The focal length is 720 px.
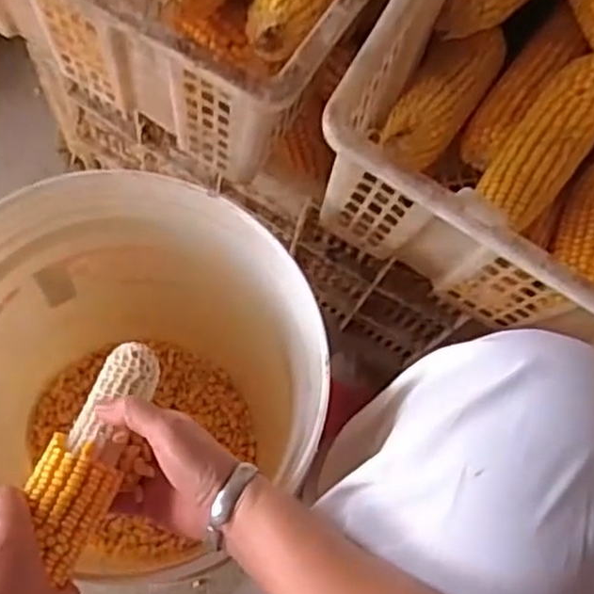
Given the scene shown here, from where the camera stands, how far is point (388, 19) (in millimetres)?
499

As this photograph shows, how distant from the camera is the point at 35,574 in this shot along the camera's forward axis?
0.375 m

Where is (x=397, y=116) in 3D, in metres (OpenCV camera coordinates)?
(0.075, -0.132, 0.624)

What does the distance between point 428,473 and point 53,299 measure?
41.8 centimetres

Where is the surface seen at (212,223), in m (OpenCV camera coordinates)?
(-0.067, -0.048, 0.561)

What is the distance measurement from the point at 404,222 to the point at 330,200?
63mm

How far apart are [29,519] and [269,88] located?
0.298 meters

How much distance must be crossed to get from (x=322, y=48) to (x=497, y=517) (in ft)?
0.998

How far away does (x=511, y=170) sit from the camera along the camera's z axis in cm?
56.3

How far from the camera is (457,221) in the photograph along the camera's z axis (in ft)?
1.552

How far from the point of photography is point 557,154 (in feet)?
1.866

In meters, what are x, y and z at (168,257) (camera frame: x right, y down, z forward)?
(-0.122, -0.030, 0.681)

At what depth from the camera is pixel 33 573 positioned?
37.5 cm

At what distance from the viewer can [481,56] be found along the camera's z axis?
641mm

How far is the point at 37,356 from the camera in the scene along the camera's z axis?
75.3 centimetres

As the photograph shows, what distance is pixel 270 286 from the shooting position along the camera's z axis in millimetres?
568
